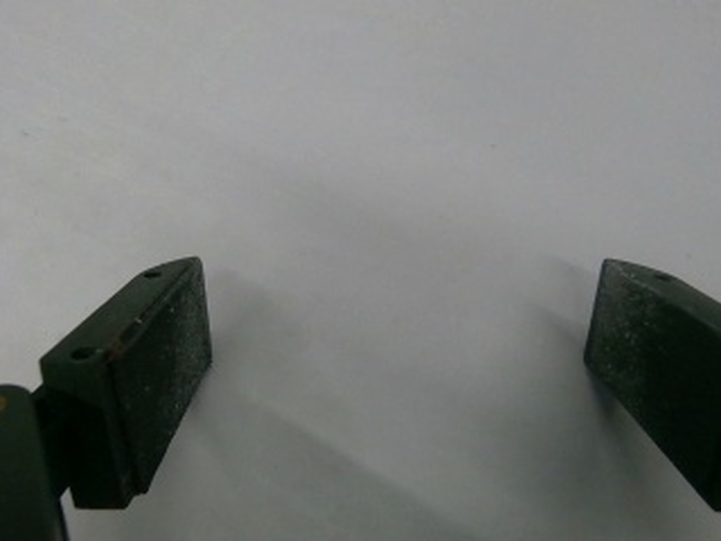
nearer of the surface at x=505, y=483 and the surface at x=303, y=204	The surface at x=505, y=483.
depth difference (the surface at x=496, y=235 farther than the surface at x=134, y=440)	2 inches.
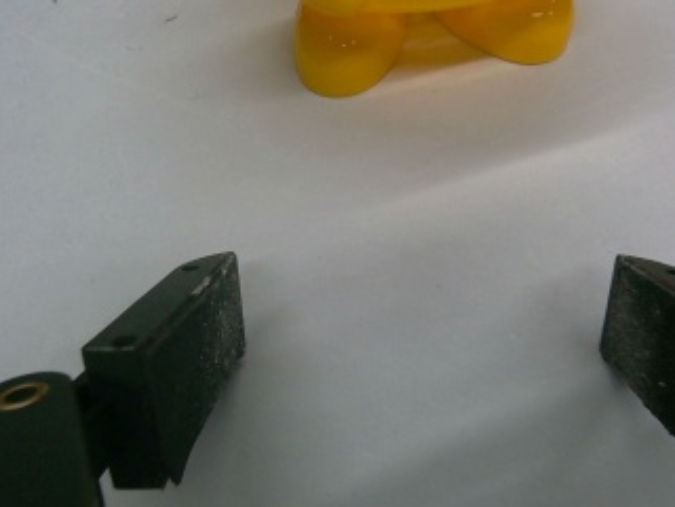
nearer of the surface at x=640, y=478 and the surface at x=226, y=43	The surface at x=640, y=478.
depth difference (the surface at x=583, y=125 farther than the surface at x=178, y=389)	2 inches.
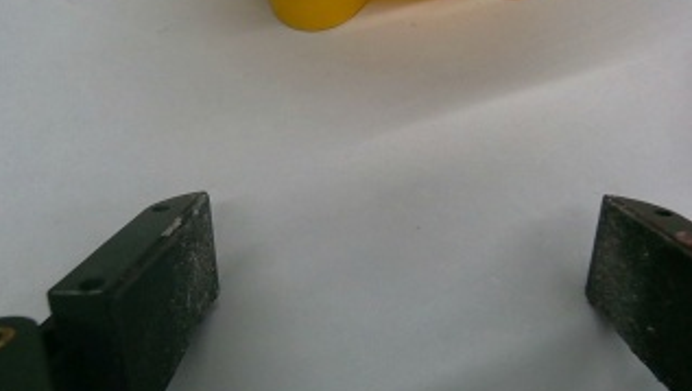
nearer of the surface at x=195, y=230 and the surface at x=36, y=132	The surface at x=195, y=230.
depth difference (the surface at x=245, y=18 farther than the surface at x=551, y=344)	2 inches.
